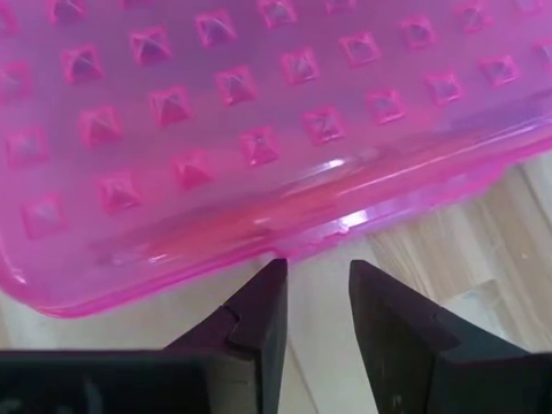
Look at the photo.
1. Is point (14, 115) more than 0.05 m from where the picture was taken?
yes
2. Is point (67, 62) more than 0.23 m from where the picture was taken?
no
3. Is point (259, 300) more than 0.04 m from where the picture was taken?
yes
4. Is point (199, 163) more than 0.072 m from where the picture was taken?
yes
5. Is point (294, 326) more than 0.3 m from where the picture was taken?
no
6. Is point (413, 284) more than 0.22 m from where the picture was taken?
no
